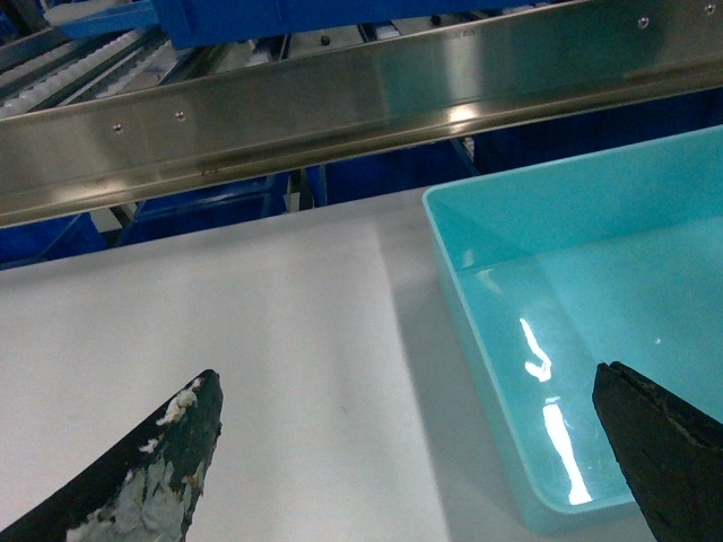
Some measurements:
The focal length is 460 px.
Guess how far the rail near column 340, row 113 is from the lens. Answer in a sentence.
In this image, the depth of the rail near column 340, row 113 is roughly 423 millimeters.
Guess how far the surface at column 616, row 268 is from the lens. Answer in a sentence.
In this image, the depth of the surface at column 616, row 268 is roughly 407 millimeters.
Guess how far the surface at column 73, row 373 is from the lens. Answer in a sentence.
In this image, the depth of the surface at column 73, row 373 is roughly 433 millimeters.
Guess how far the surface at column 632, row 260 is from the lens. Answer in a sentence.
In this image, the depth of the surface at column 632, row 260 is roughly 411 millimeters.
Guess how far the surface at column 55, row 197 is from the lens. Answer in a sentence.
In this image, the depth of the surface at column 55, row 197 is roughly 450 millimeters.
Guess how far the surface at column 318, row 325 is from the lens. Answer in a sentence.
In this image, the depth of the surface at column 318, row 325 is roughly 420 millimeters.
